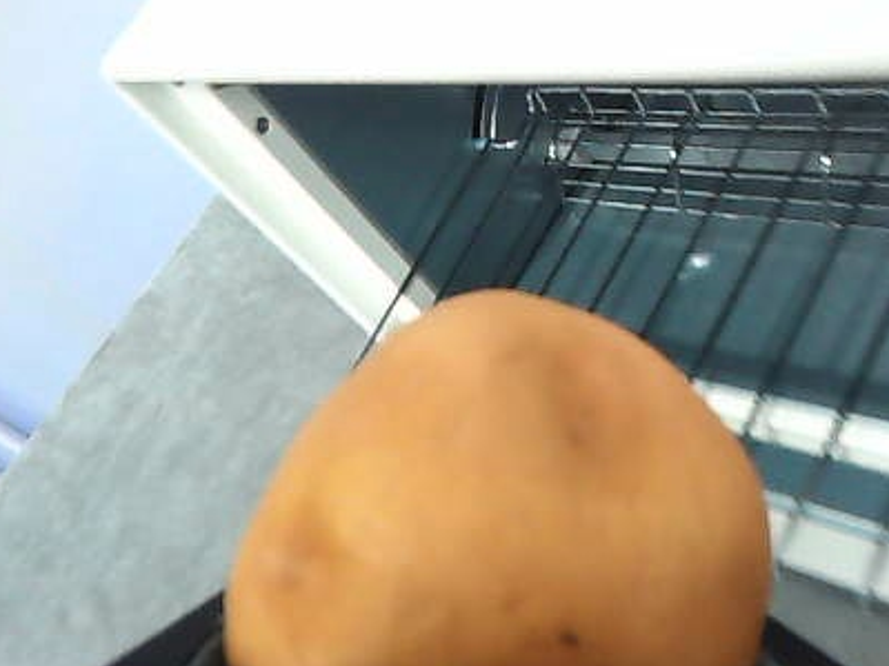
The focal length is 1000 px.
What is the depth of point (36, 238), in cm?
109.7
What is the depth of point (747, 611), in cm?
9.9
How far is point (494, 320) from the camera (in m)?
0.10
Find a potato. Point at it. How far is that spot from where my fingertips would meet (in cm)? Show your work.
Where the fingertips would meet: pixel (488, 611), depth ≈ 13.4 cm
Potato: pixel (503, 598), depth ≈ 8.8 cm
Forward = object depth - fingertip depth = 8.8 - 13.4 = -4.6 cm
Right of the fingertips ≈ 0.1 cm
Down from the fingertips ≈ -1.0 cm
Total distance = √(forward² + right² + down²) = √((-4.6)² + 0.1² + (-1.0)²) = 4.7 cm
